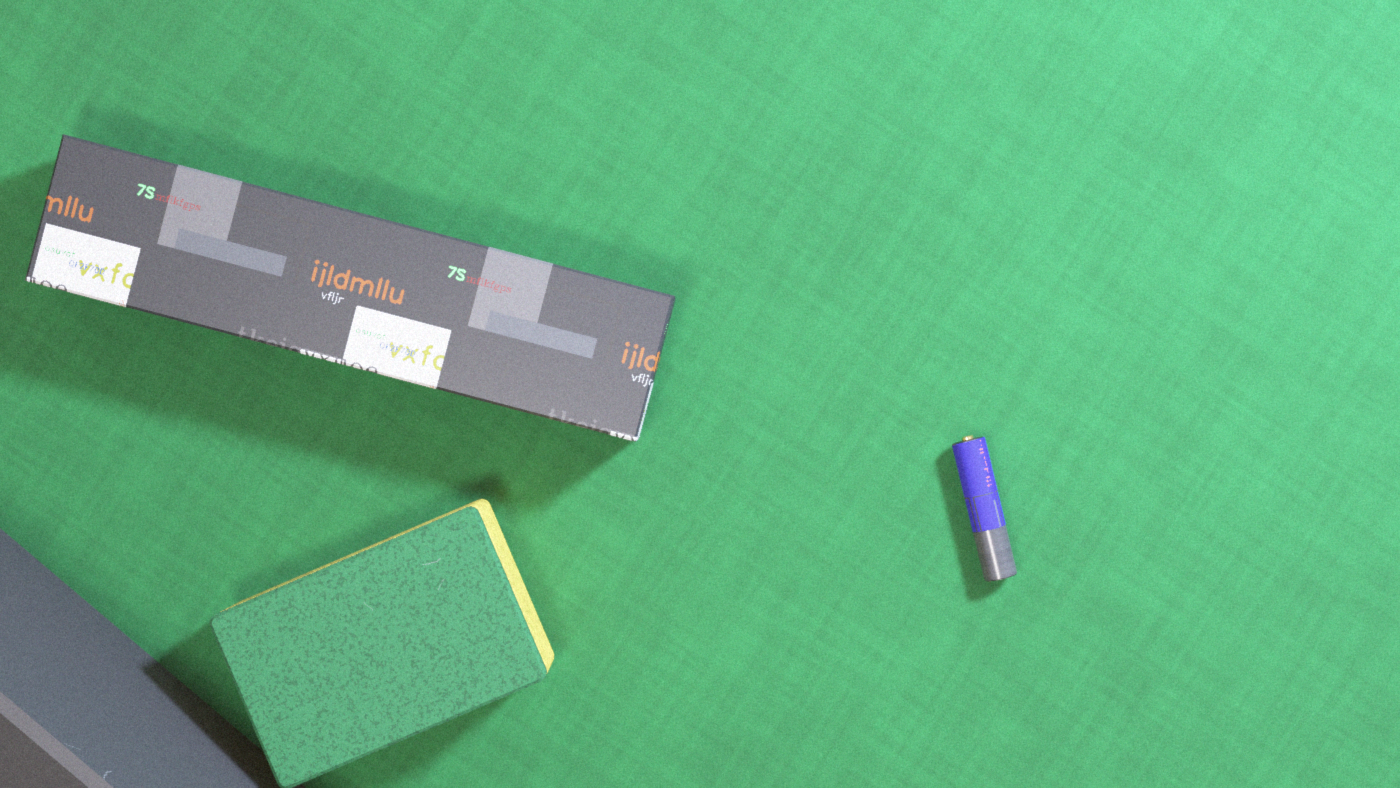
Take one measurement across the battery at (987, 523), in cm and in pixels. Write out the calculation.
Actual size ≈ 4.5 cm
Endpoints: (967, 436), (1001, 578)
Size in the image = √((1001 - 967)² + (578 - 436)²) = 146 px
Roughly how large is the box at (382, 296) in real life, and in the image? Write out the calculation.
Actual size ≈ 18.8 cm
Endpoints: (44, 207), (656, 369)
Size in the image = √((656 - 44)² + (369 - 207)²) = 633 px
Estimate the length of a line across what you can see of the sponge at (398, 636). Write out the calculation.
Actual size ≈ 8.9 cm
Endpoints: (244, 703), (523, 584)
Size in the image = √((523 - 244)² + (703 - 584)²) = 303 px
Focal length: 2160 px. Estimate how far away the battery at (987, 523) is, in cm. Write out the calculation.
Depth = focal length × actual size / size in the image = 2160 × 4.5 / 146 = 66.6 cm
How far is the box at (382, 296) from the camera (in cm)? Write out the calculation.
Depth = focal length × actual size / size in the image = 2160 × 18.8 / 633 = 64.2 cm
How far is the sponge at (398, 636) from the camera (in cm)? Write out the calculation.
Depth = focal length × actual size / size in the image = 2160 × 8.9 / 303 = 63.4 cm
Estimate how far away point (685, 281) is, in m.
0.676
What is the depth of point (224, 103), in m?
0.675
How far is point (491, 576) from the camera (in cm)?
63.8
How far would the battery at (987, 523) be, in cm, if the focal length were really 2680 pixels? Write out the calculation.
Depth = focal length × actual size / size in the image = 2680 × 4.5 / 146 = 82.6 cm
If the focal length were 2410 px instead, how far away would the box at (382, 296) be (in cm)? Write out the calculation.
Depth = focal length × actual size / size in the image = 2410 × 18.8 / 633 = 71.6 cm
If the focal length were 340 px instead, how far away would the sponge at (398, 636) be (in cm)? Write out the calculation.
Depth = focal length × actual size / size in the image = 340 × 8.9 / 303 = 10.0 cm
